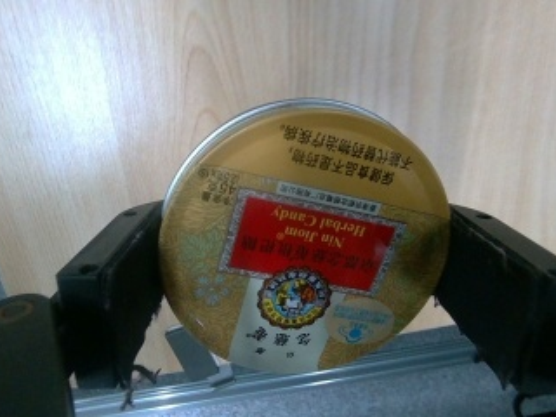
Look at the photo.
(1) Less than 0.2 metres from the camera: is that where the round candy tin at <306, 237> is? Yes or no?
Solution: yes
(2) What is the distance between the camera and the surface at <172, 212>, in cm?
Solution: 7.5
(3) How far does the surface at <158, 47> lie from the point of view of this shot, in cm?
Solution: 17.8
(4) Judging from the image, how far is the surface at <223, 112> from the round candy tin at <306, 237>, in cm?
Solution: 13.4
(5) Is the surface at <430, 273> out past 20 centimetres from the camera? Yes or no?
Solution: no
